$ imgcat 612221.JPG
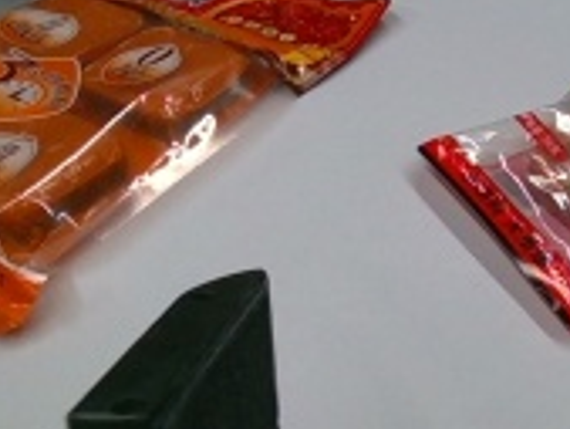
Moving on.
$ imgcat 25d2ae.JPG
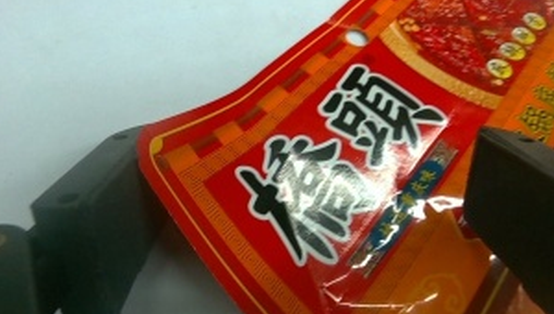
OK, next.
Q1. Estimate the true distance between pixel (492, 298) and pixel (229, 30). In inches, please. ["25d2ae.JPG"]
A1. The direct distance between pixel (492, 298) and pixel (229, 30) works out to 4.2 inches.

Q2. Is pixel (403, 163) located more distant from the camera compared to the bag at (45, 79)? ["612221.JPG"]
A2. No.

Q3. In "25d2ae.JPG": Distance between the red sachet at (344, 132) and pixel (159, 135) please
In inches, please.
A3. The red sachet at (344, 132) and pixel (159, 135) sit about 2.0 inches from each other.

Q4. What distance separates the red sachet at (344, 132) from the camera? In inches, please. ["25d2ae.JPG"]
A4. Judging by eye, the red sachet at (344, 132) is 4.5 inches from the camera.

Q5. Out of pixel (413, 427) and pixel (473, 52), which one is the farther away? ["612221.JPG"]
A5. Of pixel (413, 427) and pixel (473, 52), the one sitting further away is pixel (473, 52).

